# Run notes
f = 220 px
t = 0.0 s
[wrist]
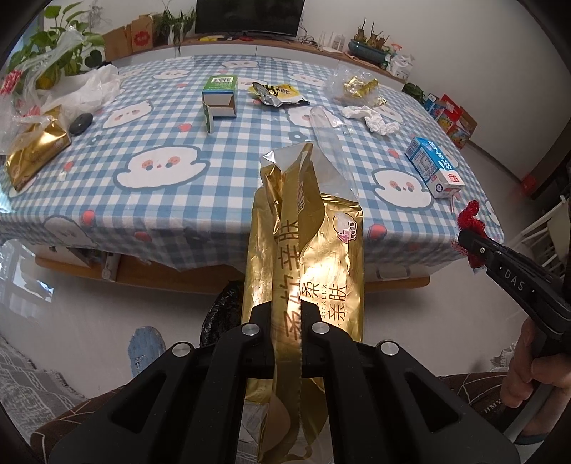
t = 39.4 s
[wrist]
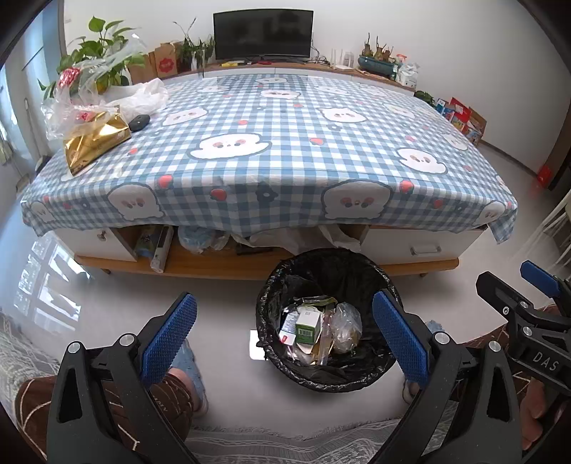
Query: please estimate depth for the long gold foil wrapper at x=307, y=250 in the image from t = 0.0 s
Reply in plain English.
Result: The long gold foil wrapper at x=307, y=250 in the image from t = 0.0 s has a depth from the camera of 14.1 cm.
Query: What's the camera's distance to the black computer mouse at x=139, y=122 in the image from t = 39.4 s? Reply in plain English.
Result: The depth of the black computer mouse at x=139, y=122 in the image from t = 39.4 s is 35.3 cm.
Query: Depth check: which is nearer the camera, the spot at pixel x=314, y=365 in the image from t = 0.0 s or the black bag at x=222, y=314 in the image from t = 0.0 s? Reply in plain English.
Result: Comparing the spot at pixel x=314, y=365 in the image from t = 0.0 s and the black bag at x=222, y=314 in the image from t = 0.0 s, the smaller distance from the camera belongs to the spot at pixel x=314, y=365 in the image from t = 0.0 s.
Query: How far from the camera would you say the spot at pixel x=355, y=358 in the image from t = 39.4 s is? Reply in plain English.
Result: The depth at the spot at pixel x=355, y=358 in the image from t = 39.4 s is 41.7 cm.
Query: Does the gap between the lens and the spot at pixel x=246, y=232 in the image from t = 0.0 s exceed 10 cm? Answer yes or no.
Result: yes
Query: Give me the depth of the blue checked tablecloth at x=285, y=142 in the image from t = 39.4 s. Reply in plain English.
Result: The blue checked tablecloth at x=285, y=142 in the image from t = 39.4 s is at a depth of 32.0 cm.
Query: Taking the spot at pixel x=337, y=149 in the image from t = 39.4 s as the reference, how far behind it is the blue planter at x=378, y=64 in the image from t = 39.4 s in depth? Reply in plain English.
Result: Seen from the camera, the blue planter at x=378, y=64 in the image from t = 39.4 s lies further off than the spot at pixel x=337, y=149 in the image from t = 39.4 s by about 89.7 cm.
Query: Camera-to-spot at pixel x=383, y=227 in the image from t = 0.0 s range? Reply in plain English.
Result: The z-distance from the camera to the spot at pixel x=383, y=227 in the image from t = 0.0 s is 24.1 cm.
